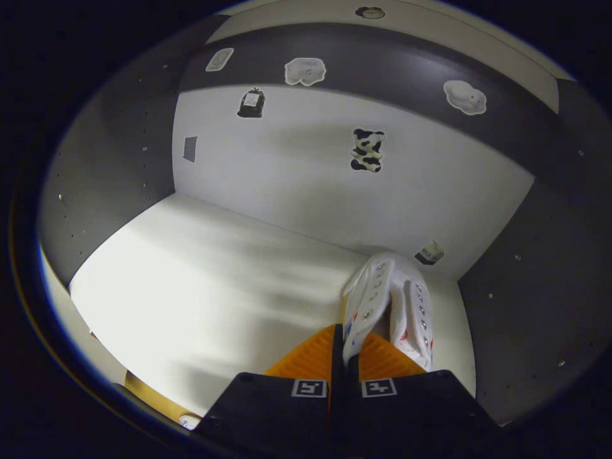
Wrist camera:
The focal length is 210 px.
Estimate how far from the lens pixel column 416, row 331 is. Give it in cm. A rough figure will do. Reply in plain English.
Looking through the camera, pixel column 416, row 331 is about 11cm away.
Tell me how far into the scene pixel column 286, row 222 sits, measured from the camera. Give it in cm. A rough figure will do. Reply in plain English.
The estimated depth of pixel column 286, row 222 from the camera is 27cm.
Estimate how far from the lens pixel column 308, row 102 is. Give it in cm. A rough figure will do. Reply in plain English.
In camera coordinates, pixel column 308, row 102 has a depth of 18cm.
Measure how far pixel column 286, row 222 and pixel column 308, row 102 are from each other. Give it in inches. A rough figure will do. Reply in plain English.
From pixel column 286, row 222 to pixel column 308, row 102 it is 7in.
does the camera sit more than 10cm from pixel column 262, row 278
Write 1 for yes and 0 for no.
1
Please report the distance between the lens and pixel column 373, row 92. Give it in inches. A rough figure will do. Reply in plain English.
The depth of pixel column 373, row 92 is 6in.
